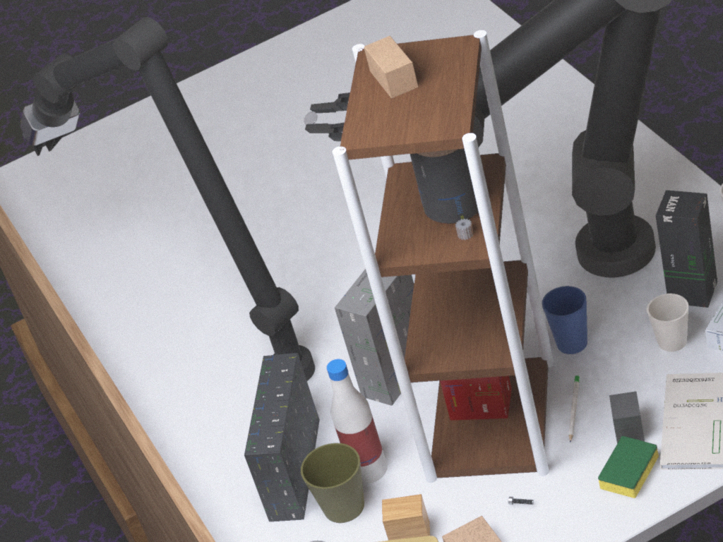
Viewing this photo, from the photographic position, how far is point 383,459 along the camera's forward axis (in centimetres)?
286.9

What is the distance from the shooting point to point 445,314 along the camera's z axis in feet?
9.138

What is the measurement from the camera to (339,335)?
3.142 meters

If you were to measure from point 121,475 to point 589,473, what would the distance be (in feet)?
3.440

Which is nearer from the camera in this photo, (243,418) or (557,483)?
(557,483)

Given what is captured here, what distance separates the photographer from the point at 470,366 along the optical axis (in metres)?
2.691

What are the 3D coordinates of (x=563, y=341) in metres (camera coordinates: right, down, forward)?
(0.324, 0.114, 2.972)

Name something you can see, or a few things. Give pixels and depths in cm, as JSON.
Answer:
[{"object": "pencil", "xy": [573, 407], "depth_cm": 289.2}, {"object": "sponge", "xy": [628, 466], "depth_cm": 275.2}]

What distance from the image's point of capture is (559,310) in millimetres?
2995

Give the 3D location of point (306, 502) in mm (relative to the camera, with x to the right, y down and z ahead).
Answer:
(-86, 359, 2868)

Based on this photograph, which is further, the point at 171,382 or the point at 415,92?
the point at 171,382

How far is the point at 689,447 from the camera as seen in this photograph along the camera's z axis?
2776 millimetres

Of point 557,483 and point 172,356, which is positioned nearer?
point 557,483

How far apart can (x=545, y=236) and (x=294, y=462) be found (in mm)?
678

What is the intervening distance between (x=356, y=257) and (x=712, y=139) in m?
1.464

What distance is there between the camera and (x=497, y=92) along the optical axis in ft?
8.613

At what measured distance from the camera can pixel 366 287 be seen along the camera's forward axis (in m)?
2.908

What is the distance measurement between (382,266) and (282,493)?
17.55 inches
